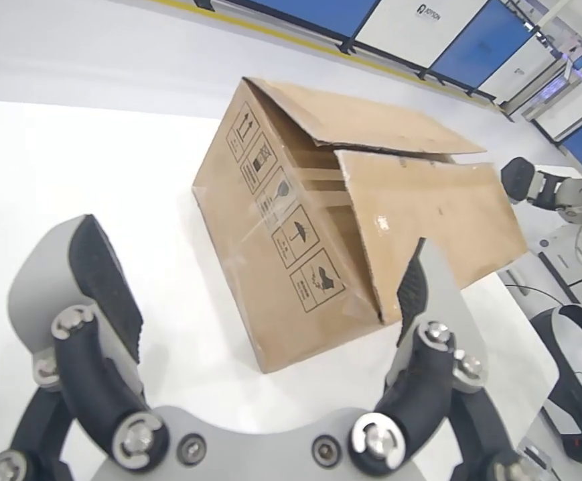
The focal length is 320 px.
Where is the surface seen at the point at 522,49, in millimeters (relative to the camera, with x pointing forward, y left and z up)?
(4238, -3098, 2536)

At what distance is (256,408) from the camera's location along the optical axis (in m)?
0.307

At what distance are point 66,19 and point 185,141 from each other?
1.602m

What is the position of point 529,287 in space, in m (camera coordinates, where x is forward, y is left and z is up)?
(2.242, -1.583, -0.313)

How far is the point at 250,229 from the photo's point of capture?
307 millimetres

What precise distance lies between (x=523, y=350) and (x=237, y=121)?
0.623 metres

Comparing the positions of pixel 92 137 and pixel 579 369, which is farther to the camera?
pixel 579 369

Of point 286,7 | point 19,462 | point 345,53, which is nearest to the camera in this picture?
point 19,462

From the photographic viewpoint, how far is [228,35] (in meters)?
2.046

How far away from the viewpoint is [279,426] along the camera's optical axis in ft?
1.016

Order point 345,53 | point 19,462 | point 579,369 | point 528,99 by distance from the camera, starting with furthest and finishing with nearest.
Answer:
point 528,99, point 345,53, point 579,369, point 19,462

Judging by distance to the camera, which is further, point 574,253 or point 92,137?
point 574,253

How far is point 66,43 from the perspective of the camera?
126.8 centimetres

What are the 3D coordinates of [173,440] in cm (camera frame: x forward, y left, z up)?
(6.0, 2.2, -3.8)

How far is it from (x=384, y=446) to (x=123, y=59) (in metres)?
1.821

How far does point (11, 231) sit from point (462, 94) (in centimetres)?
531.8

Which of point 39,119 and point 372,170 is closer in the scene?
point 372,170

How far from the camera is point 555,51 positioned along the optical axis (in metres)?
4.590

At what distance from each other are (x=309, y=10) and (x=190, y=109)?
5.688 feet

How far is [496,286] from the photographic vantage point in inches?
25.90

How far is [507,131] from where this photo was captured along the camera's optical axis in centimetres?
466.0

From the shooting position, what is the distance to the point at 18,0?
49.01 inches

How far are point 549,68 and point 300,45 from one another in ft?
15.508
